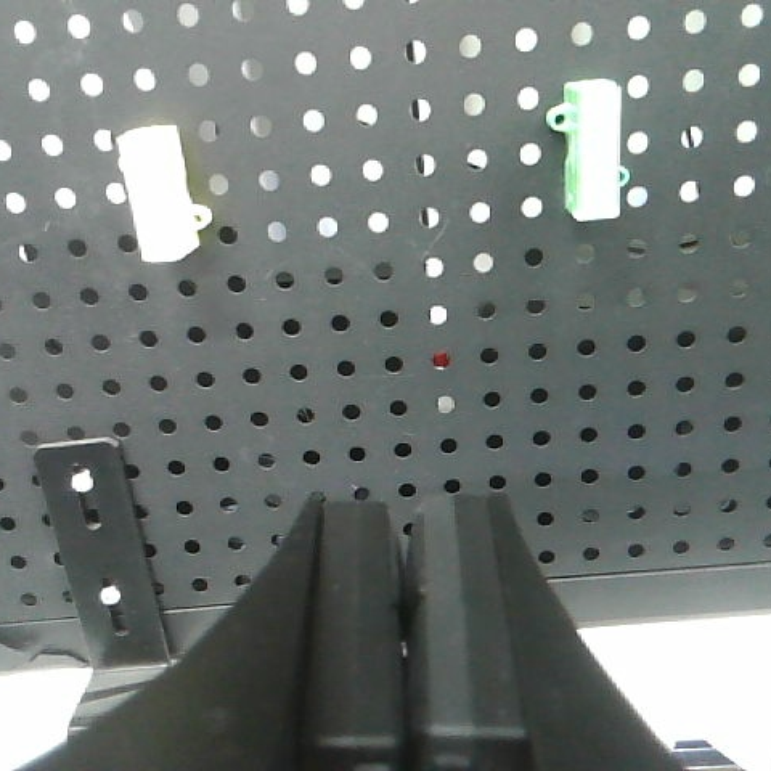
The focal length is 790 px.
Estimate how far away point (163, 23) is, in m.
0.231
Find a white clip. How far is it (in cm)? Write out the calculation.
Pixel: (164, 191)
Edges: (148, 126), (181, 259)
Size in the image = √((181 - 148)² + (259 - 126)²) = 137 px
Actual size ≈ 3.9 cm
Distance from the camera = focal length · actual size / size in the image = 790 · 3.9 / 137 = 22.5 cm
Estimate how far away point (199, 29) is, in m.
0.231
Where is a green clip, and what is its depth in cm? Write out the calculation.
Pixel: (591, 148)
Edges: (581, 81), (594, 219)
Size in the image = √((594 - 581)² + (219 - 81)²) = 139 px
Actual size ≈ 3.9 cm
Distance from the camera = focal length · actual size / size in the image = 790 · 3.9 / 139 = 22.2 cm
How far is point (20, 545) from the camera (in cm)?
28.7
